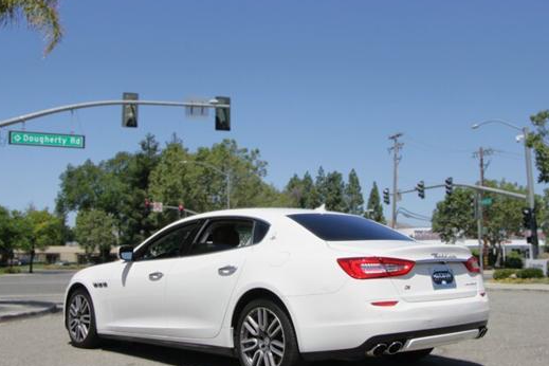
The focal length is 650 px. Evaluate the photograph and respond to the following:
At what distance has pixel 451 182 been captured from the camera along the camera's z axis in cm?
3972

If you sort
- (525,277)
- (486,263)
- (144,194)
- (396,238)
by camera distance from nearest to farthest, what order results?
(396,238), (525,277), (486,263), (144,194)

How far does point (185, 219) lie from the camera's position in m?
7.17

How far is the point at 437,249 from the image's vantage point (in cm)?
580

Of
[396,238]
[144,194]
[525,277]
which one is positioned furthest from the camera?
[144,194]

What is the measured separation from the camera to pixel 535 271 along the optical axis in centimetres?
2795

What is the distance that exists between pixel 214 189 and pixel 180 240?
56.7 m

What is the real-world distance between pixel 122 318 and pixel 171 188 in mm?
52453

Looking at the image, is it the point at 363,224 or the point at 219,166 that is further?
the point at 219,166

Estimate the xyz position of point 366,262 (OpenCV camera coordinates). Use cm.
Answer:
(77, 67, 539)

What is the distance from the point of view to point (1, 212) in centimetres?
7134

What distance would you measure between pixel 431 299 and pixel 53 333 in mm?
6203

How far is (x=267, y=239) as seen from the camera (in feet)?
20.1

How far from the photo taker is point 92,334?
25.8ft

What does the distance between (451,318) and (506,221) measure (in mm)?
66370

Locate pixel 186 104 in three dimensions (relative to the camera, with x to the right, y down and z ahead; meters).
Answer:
(-2.99, -2.68, 22.03)

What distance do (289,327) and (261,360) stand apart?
0.50 m

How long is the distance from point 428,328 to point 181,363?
2.89m

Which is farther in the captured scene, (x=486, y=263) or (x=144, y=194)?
(x=144, y=194)

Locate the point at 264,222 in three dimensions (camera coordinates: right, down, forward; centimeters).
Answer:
(-9, 39, 633)

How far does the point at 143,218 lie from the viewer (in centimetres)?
7508

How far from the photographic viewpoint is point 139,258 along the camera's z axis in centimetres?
757
